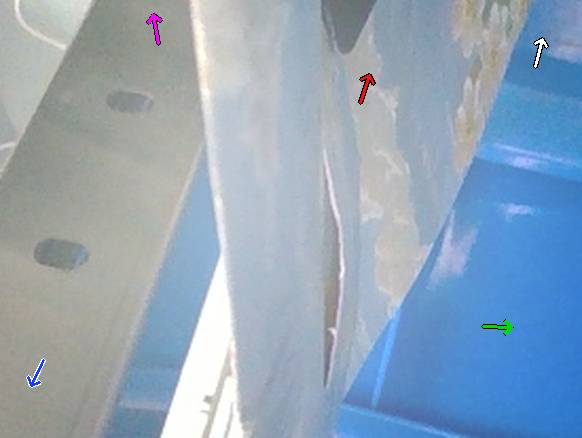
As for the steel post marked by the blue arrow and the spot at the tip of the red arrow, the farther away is the steel post marked by the blue arrow.
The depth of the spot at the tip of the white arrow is 34.9 cm.
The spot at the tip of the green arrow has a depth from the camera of 35.1 cm.
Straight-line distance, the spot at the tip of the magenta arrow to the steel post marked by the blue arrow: 11.6 cm.
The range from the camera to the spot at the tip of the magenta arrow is 25.3 cm.
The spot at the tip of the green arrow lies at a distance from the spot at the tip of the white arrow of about 12.3 cm.
